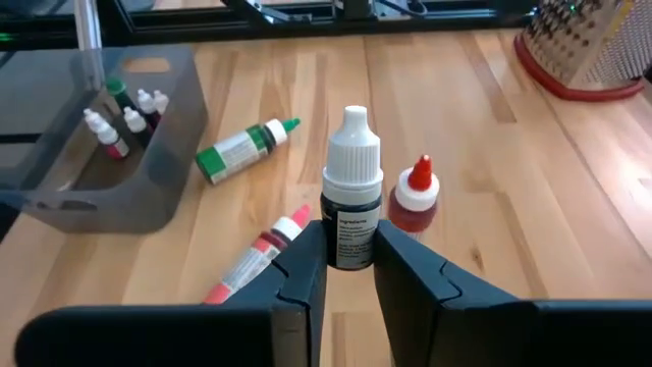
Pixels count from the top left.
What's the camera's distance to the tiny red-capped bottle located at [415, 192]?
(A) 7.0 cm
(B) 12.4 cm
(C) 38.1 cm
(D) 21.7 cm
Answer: (D) 21.7 cm
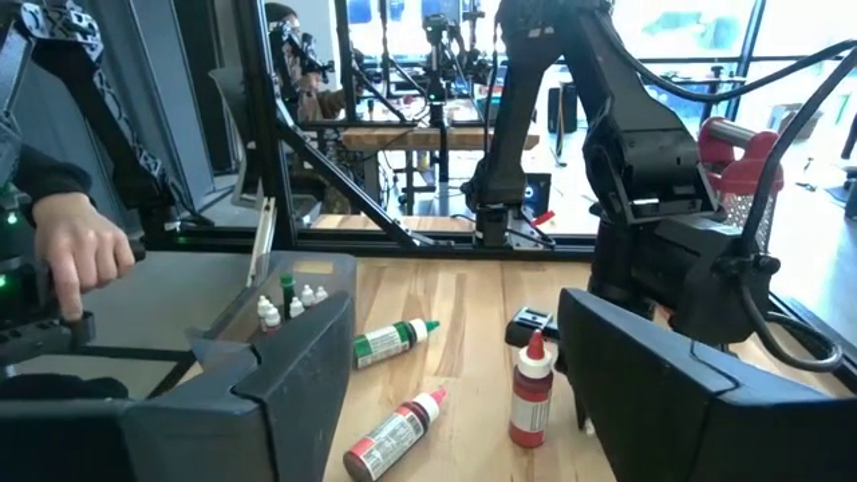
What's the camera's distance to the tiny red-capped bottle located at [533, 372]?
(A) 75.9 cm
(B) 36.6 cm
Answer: (B) 36.6 cm
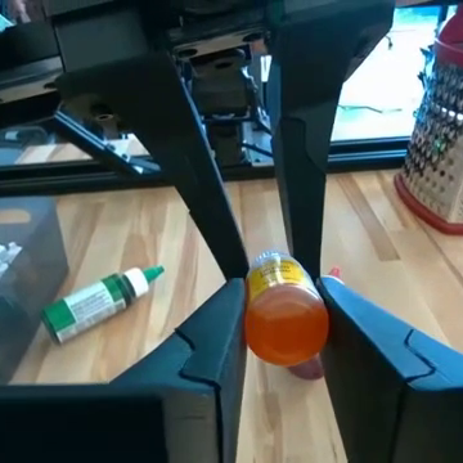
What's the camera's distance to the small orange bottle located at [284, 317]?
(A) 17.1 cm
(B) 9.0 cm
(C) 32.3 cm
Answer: (B) 9.0 cm
